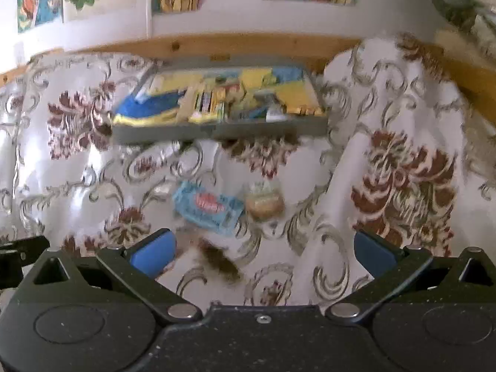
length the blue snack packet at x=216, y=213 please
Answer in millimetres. close to 91 mm
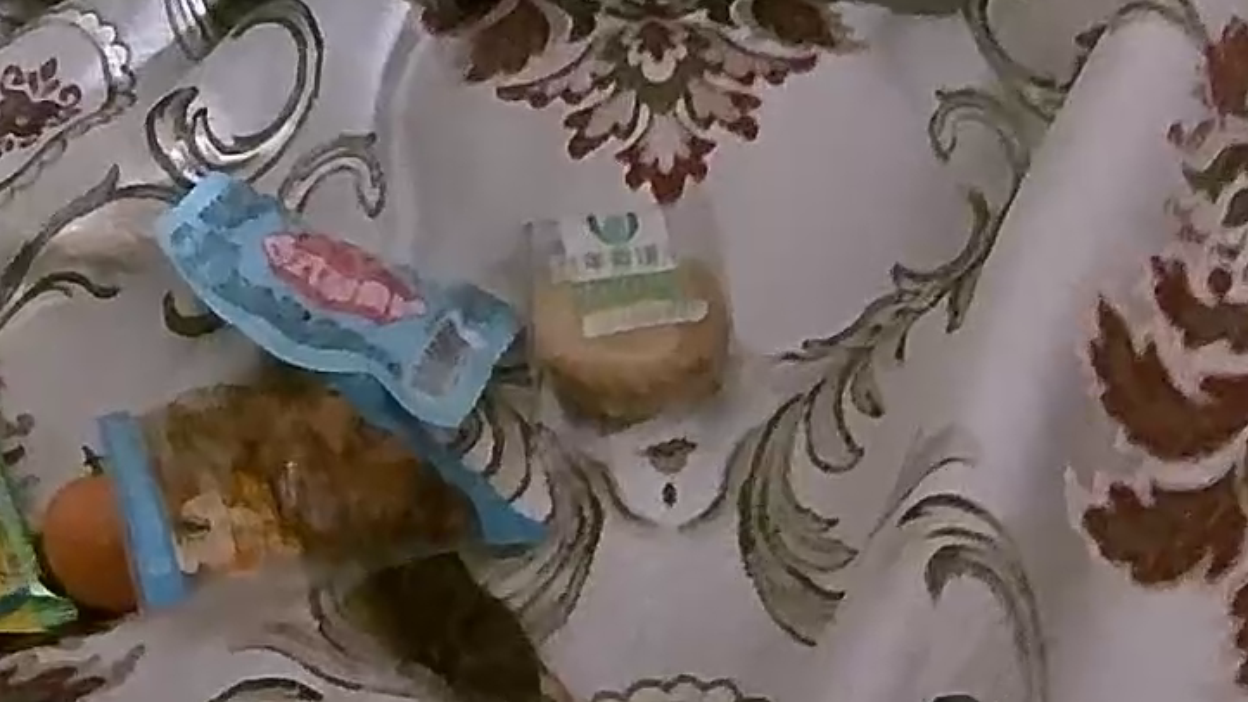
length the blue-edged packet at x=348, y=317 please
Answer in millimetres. close to 90 mm
